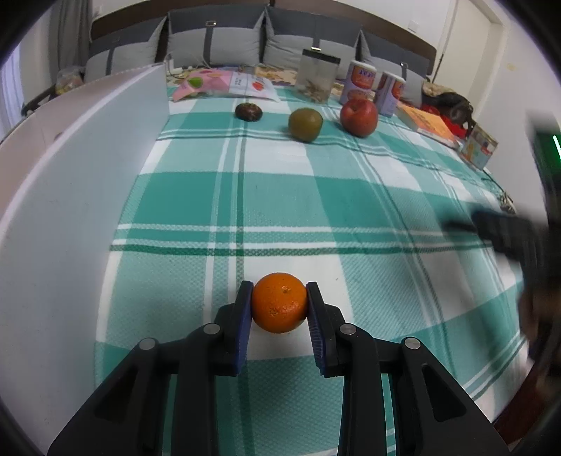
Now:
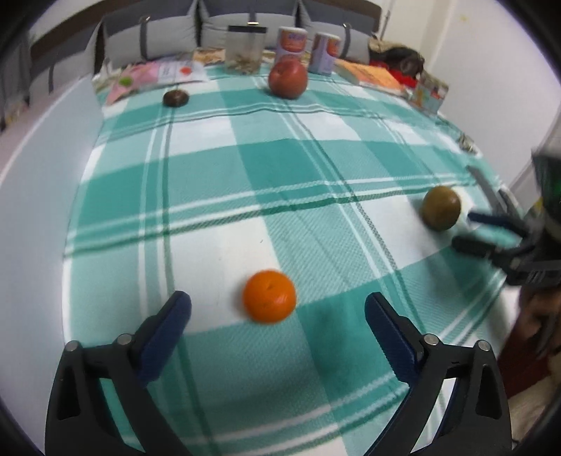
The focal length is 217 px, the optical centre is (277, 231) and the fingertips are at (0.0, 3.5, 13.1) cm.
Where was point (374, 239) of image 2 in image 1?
[429, 291]
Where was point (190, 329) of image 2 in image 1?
[256, 355]
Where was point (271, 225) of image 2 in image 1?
[346, 265]
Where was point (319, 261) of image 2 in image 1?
[384, 305]
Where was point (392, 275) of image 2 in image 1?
[439, 325]
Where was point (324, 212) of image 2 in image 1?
[391, 260]
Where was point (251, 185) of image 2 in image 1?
[328, 221]
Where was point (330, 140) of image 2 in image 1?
[396, 188]
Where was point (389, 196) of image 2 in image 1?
[443, 251]
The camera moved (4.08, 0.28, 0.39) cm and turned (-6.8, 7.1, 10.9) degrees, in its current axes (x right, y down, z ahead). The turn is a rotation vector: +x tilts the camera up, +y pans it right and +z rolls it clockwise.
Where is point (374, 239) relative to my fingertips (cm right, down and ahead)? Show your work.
Match in image 1: (429, 291)
Lens distortion: too large to triangulate
Depth ≈ 17.6 cm
Right of the camera ≈ 8.5 cm
Down from the camera ≈ 0.6 cm
Offset = (right, down, depth) - fingertips = (8.5, 0.6, 17.6) - (0.0, 3.5, 13.1) = (8.5, -2.9, 4.5) cm
Would closing now pinch that exact spot? no
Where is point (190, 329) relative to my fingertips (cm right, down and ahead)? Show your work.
Match in image 1: (256, 355)
Lens distortion: too large to triangulate
Depth ≈ 12.0 cm
Right of the camera ≈ -5.6 cm
Down from the camera ≈ 6.2 cm
Offset = (right, down, depth) - fingertips = (-5.6, 6.2, 12.0) - (0.0, 3.5, 13.1) = (-5.6, 2.7, -1.1) cm
Would closing now pinch that exact spot? no
